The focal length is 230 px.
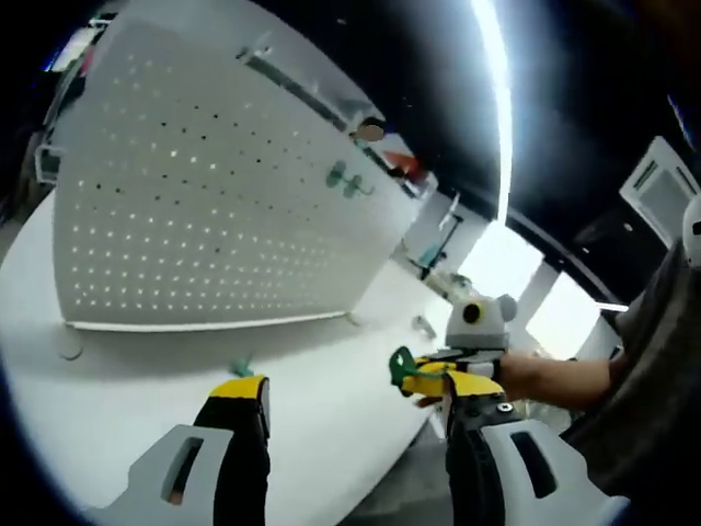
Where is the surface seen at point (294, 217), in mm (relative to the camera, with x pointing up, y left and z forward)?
(76, 90, 337)

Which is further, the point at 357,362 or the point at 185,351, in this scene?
the point at 357,362

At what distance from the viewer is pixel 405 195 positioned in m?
0.526

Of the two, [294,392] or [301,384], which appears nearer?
[294,392]

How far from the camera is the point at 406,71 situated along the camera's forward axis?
6.804 feet

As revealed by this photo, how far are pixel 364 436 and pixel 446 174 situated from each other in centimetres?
506.7

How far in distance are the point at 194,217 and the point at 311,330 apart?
36.7cm

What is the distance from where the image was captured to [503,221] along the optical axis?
456.9 centimetres

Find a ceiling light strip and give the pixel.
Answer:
(501, 88)

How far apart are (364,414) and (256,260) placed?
326 millimetres

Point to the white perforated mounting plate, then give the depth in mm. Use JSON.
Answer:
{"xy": [197, 208], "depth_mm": 219}

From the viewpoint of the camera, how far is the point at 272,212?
302 millimetres

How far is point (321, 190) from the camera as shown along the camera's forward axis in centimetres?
34.0

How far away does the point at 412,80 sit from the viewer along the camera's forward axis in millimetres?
2195

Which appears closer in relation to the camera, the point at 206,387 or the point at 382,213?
the point at 206,387

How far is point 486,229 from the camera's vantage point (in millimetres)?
4843

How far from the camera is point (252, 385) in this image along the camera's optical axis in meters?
0.089

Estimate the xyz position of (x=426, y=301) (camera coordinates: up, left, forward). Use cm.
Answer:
(-21.9, -47.2, 144.8)

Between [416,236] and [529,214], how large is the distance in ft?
8.695
